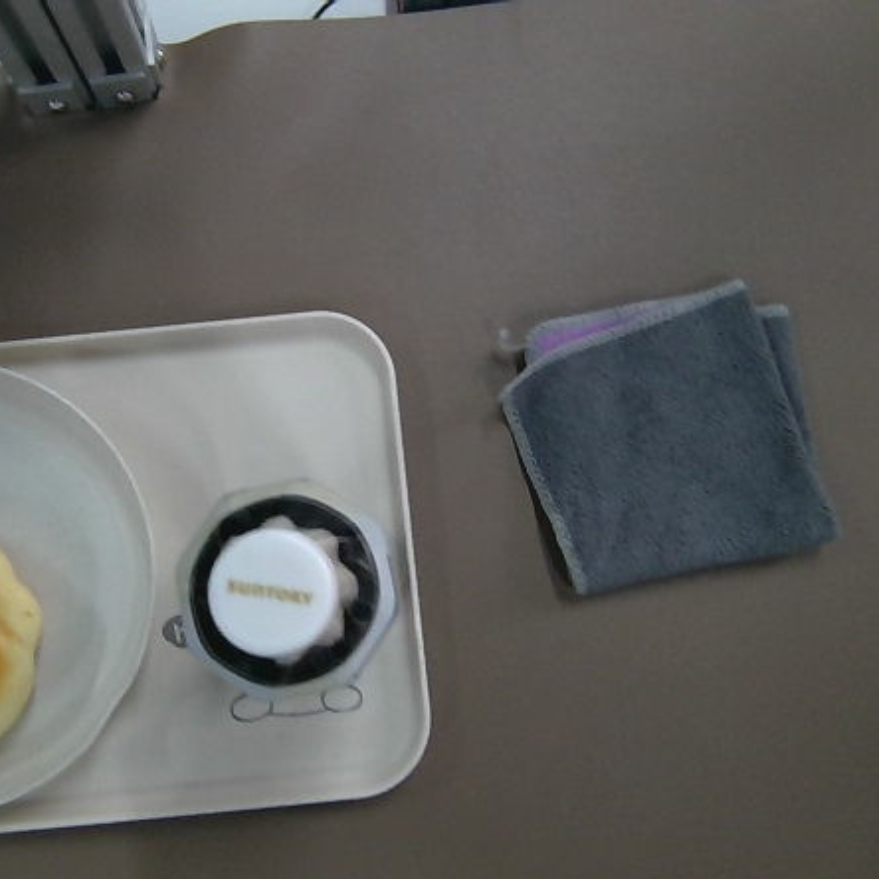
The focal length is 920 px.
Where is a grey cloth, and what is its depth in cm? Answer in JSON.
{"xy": [656, 410], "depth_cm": 42.2}
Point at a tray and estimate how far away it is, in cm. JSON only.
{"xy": [220, 406], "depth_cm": 43.3}
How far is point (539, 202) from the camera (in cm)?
44.2
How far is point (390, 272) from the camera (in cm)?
44.0
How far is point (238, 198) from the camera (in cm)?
44.5
